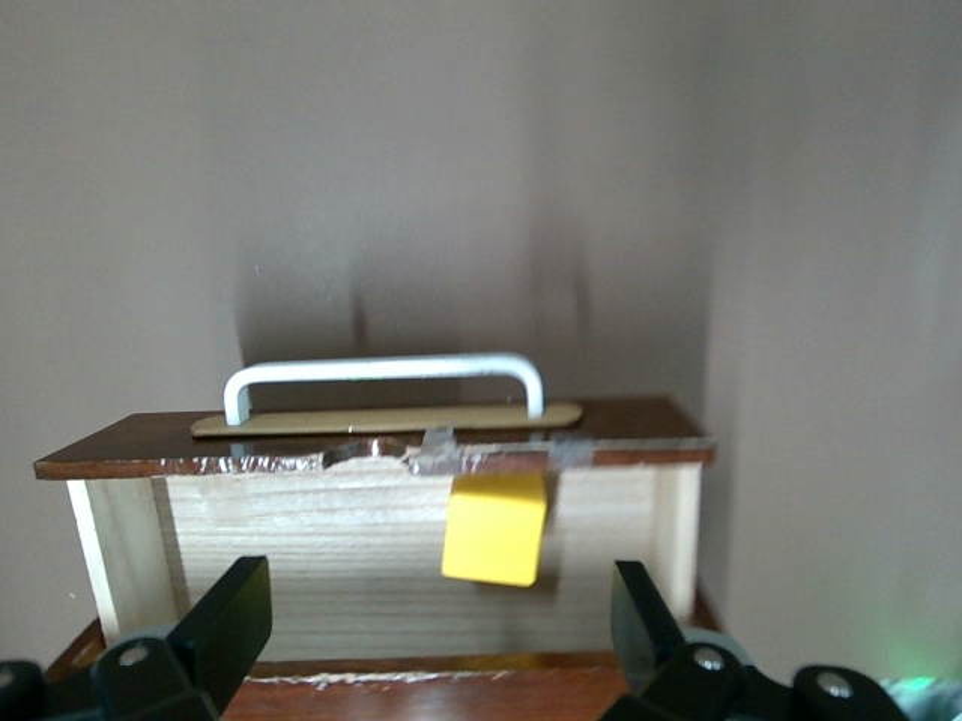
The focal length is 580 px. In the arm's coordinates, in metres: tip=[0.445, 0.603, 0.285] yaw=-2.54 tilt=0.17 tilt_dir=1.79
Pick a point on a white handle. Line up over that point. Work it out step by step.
White handle: at (472, 364)
Spot straight below the gripper: (491, 335)
Offset right in the picture ≈ -0.003 m
Offset up in the picture ≈ 0.020 m (measured in the arm's xy plane; from this camera angle, the point appears below the landing spot)
Picture right, in the arm's axes = (cos(yaw), sin(yaw)) = (cos(-2.54), sin(-2.54)) = (-0.824, -0.566)
Picture up, in the arm's axes = (-sin(yaw), cos(yaw)) = (0.566, -0.824)
Move = offset right · picture right + offset up · picture up = -0.003 · (-0.824, -0.566) + 0.020 · (0.566, -0.824) = (0.014, -0.015) m
Target = tip + move = (0.445, 0.603) + (0.014, -0.015) = (0.459, 0.588) m
Distance to move = √(0.014² + (-0.015)²) = 0.021 m
Lined up before the move (within 0.02 m)? 0.021 ≥ 0.02, so no
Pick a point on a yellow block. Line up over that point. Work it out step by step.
Yellow block: at (496, 511)
Spot straight below the gripper: (491, 335)
Offset right in the picture ≈ 0.010 m
Offset up in the picture ≈ -0.055 m
Picture right, in the arm's axes = (cos(yaw), sin(yaw)) = (cos(-2.54), sin(-2.54)) = (-0.824, -0.566)
Picture up, in the arm's axes = (-sin(yaw), cos(yaw)) = (0.566, -0.824)
Move = offset right · picture right + offset up · picture up = 0.010 · (-0.824, -0.566) + (-0.055) · (0.566, -0.824) = (-0.039, 0.040) m
Target = tip + move = (0.445, 0.603) + (-0.039, 0.040) = (0.406, 0.643) m
Distance to move = √((-0.039)² + 0.040²) = 0.056 m
Lined up before the move (within 0.02 m)? 0.056 ≥ 0.02, so no
